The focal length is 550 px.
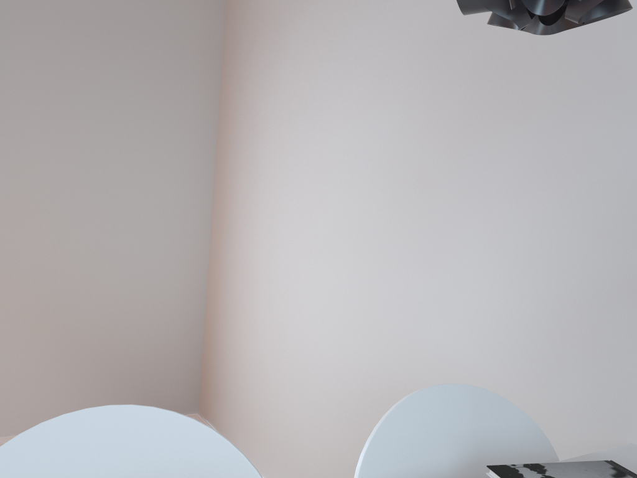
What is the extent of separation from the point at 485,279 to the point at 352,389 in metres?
0.65

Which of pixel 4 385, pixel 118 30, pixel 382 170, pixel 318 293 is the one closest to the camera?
pixel 382 170

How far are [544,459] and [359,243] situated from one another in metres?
0.92

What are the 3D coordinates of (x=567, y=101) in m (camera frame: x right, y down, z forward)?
(0.56, -0.28, 1.16)

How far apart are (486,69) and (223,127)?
1.73 meters

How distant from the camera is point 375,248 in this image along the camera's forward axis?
1.71 m

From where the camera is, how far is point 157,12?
273 cm

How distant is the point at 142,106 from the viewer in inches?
107

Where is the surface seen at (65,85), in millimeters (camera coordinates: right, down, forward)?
(-1090, -677, 2536)

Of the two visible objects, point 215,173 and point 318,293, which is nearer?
point 318,293

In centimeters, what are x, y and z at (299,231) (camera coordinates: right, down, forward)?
(-1, 0, 211)

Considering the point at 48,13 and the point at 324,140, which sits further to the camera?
the point at 48,13

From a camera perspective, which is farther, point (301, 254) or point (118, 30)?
point (118, 30)

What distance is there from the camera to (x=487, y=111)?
1350 millimetres

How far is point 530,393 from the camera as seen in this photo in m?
1.21

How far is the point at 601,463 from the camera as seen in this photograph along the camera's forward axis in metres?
0.79

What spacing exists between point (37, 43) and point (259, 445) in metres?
2.01

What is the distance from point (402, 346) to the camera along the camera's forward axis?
157cm

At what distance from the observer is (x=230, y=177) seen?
273cm

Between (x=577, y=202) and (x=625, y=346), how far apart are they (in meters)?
0.30

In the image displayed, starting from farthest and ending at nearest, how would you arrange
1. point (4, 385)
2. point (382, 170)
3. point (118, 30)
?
point (118, 30) → point (4, 385) → point (382, 170)

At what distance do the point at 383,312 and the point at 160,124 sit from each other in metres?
1.66

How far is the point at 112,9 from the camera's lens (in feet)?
8.60
